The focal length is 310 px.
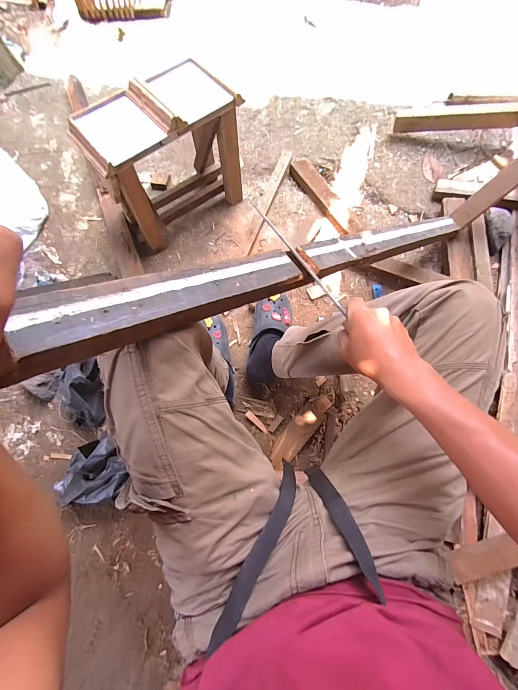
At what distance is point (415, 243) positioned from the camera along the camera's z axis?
0.682 m

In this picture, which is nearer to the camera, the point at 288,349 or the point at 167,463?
the point at 167,463

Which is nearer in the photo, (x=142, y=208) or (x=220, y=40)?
(x=142, y=208)

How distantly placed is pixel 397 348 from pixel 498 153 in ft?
3.774

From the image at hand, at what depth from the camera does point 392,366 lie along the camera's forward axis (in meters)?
0.346

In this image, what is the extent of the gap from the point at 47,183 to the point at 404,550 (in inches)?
53.84

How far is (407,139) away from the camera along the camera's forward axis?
1.079m

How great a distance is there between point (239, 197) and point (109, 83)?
0.830 meters

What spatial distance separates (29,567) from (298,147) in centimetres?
125.1

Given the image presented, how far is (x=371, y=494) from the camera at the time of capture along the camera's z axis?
0.397 m

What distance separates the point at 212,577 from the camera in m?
0.355

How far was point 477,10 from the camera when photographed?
1298 mm

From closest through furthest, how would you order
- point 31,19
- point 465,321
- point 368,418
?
point 465,321 < point 368,418 < point 31,19

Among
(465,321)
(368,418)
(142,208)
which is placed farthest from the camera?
(142,208)

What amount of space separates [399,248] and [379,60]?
118.9cm

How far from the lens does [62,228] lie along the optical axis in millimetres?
978

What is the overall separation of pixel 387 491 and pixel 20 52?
2035mm

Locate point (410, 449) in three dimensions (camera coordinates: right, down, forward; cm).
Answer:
(20.6, 14.3, 41.7)

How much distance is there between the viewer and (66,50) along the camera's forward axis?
1.306 metres

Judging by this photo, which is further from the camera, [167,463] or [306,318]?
[306,318]

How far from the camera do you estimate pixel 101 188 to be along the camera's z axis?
97.6cm

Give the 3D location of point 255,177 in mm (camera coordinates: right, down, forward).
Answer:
(-13, -574, 1048)

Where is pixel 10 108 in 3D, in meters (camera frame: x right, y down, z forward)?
(-0.953, -0.908, 1.177)
